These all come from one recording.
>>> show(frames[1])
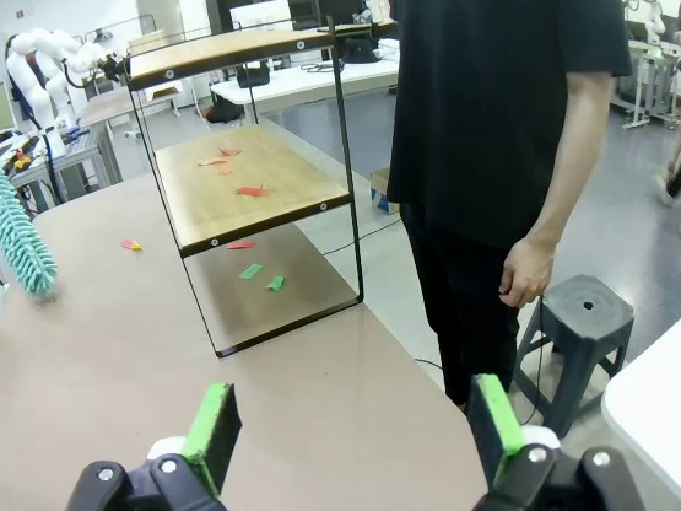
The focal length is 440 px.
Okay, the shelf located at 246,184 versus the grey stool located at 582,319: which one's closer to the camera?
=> shelf
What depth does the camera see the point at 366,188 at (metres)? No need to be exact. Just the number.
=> 2.93
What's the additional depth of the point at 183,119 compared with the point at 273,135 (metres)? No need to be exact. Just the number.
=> 4.16
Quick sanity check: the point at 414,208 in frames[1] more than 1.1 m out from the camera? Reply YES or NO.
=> NO
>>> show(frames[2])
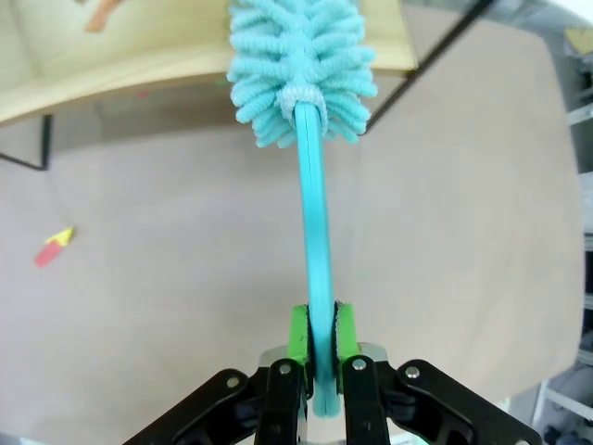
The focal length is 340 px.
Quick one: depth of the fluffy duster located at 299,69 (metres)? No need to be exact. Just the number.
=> 0.14
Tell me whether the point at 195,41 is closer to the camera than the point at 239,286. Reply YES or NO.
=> YES
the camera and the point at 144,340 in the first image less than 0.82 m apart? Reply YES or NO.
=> YES
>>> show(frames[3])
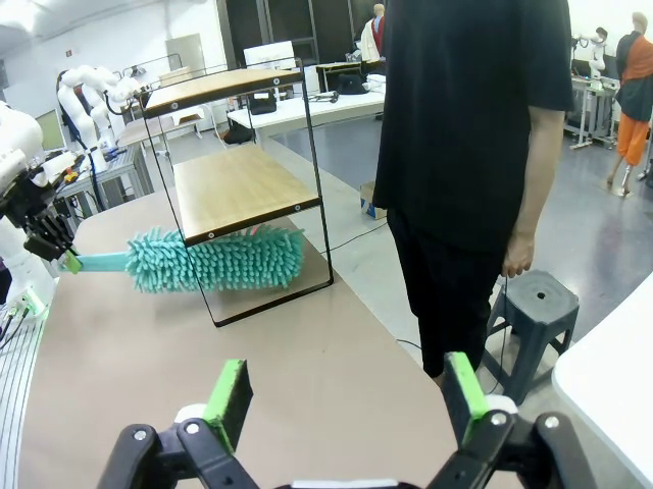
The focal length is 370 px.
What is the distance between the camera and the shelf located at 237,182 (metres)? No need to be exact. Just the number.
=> 0.63
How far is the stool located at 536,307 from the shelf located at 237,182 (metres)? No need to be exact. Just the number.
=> 0.97
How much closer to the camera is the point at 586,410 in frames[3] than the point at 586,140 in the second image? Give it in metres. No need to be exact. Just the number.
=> 1.19
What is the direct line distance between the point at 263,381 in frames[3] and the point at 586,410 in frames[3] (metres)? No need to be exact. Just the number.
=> 0.42
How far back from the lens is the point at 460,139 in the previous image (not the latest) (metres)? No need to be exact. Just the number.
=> 0.40
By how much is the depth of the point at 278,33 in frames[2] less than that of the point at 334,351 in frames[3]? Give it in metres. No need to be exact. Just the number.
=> 0.35
